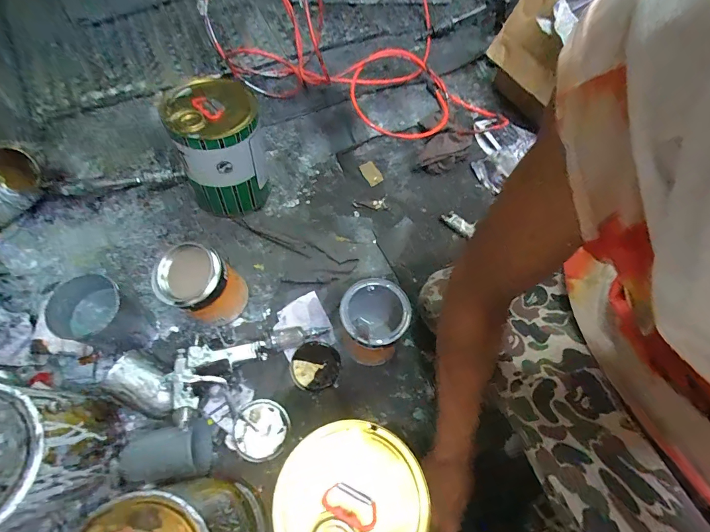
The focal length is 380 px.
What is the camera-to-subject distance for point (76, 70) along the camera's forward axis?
0.963m

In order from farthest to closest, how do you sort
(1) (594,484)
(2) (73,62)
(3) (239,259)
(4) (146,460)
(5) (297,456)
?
(2) (73,62) > (3) (239,259) > (4) (146,460) > (5) (297,456) > (1) (594,484)

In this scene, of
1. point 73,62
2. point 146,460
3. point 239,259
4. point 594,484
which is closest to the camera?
point 594,484

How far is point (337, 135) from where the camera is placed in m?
0.951

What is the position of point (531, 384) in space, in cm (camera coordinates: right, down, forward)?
(19.1, 12.8, 40.6)

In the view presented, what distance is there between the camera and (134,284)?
0.732 m

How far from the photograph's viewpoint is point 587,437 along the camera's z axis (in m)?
0.337

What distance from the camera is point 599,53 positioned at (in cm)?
20.6

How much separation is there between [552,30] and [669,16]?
27.06 inches

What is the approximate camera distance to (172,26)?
36.65 inches

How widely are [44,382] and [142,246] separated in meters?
0.286

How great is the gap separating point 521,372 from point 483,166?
55.6 cm

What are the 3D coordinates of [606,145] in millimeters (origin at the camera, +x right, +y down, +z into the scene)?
(147, -71, 220)

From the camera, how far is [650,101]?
0.182 m

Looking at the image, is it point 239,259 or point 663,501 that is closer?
point 663,501

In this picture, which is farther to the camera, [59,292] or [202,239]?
[202,239]

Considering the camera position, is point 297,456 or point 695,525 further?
point 297,456

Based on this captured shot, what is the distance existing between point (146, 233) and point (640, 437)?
84.9cm

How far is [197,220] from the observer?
30.97 inches

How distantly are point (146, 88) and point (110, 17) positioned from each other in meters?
0.561

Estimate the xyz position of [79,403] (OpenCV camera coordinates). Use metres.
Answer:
(-0.399, 0.200, 0.543)

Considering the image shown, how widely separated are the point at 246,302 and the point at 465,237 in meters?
0.454

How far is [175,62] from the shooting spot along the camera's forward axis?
39.70 inches
